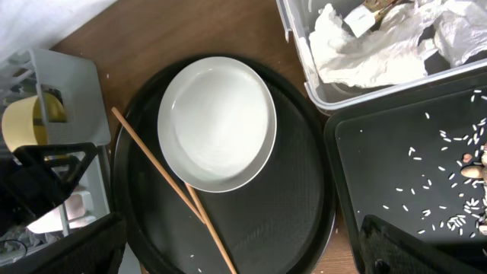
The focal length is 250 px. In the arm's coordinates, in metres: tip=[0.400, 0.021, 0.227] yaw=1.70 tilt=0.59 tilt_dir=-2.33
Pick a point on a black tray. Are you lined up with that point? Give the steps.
Black tray: at (272, 217)
Where the gripper would land: (313, 168)
Gap right in the picture ≈ -0.051 m
Gap up in the picture ≈ -0.068 m
Picture right, in the arm's axes = (cos(yaw), sin(yaw)) = (cos(1.70), sin(1.70)) = (-0.129, 0.992)
Picture up, in the arm's axes = (-sin(yaw), cos(yaw)) = (-0.992, -0.129)
Move = gap right * picture right + gap up * picture up = -0.051 * (-0.129, 0.992) + (-0.068) * (-0.992, -0.129) = (0.074, -0.042) m
Goal = tip + move = (0.400, 0.021) + (0.074, -0.042) = (0.474, -0.021) m
Length of the move = sqrt(0.074^2 + (-0.042)^2) = 0.085 m
Lined up (within 0.02 m)? 0.085 >= 0.02, so no
